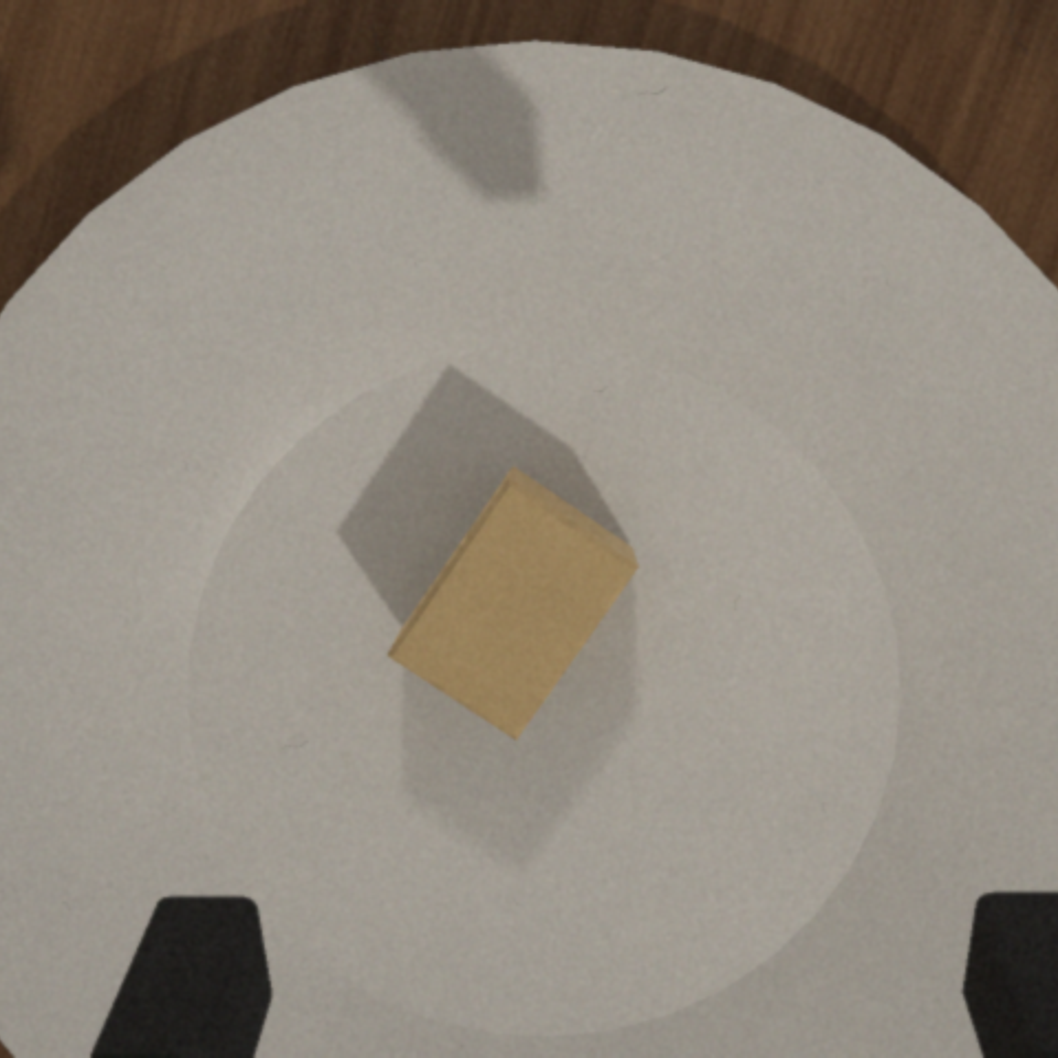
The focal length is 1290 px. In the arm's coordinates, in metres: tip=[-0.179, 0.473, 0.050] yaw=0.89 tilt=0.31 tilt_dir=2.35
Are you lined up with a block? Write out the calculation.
Block: at (514, 602)
Where the gripper would land: (591, 671)
Error right in the image ≈ -0.012 m
Error up in the image ≈ 0.017 m
Image right, in the arm's axes = (cos(yaw), sin(yaw)) = (cos(0.89), sin(0.89)) = (0.629, 0.777)
Image up, in the arm's axes = (-sin(yaw), cos(yaw)) = (-0.777, 0.629)
Move = error right × image right + error up × image up = -0.012 × (0.629, 0.777) + 0.017 × (-0.777, 0.629) = (-0.021, 0.001) m
Target = tip + move = (-0.179, 0.473) + (-0.021, 0.001) = (-0.200, 0.474) m
Distance to move = √((-0.021)² + 0.001²) = 0.021 m
Lined up (within 0.02 m)? 0.021 ≥ 0.02, so no
